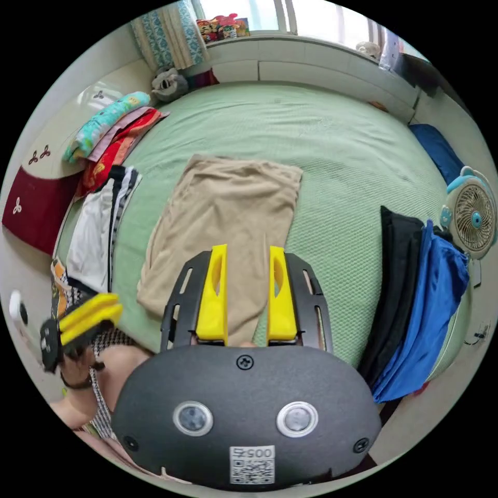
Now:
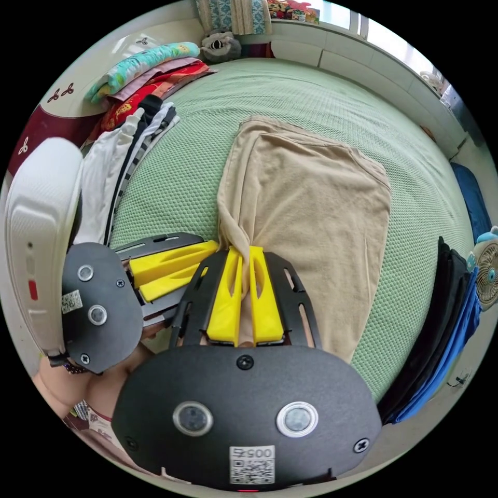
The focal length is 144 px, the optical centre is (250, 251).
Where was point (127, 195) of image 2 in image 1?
[117, 243]
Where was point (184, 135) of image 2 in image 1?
[146, 191]
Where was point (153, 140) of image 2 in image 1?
[126, 199]
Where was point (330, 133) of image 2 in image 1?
[248, 156]
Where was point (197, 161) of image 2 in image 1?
[157, 211]
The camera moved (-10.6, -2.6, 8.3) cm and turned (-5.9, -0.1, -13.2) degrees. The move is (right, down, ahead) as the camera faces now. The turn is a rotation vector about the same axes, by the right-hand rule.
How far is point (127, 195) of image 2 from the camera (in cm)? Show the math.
Match in image 1: (117, 243)
Lens distortion: too large to triangulate
Depth ≈ 20.4 cm
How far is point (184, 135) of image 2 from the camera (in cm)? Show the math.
Match in image 1: (146, 191)
Lens distortion: too large to triangulate
Depth ≈ 21.7 cm
